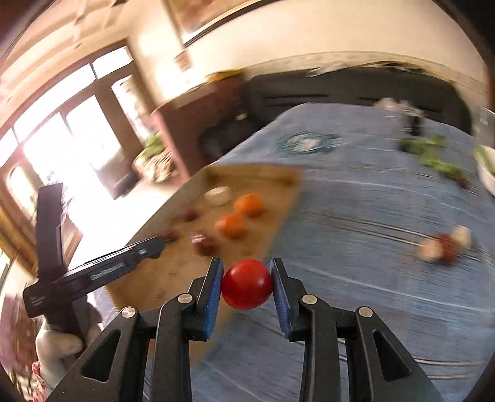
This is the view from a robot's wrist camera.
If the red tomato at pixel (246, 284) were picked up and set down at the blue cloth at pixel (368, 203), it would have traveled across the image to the right.
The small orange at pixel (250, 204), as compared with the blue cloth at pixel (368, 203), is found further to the left in the image.
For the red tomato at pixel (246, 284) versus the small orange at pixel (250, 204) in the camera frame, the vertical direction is down.
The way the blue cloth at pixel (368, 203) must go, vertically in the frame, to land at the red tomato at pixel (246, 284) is down.
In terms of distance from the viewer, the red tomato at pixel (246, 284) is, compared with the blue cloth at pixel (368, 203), closer.
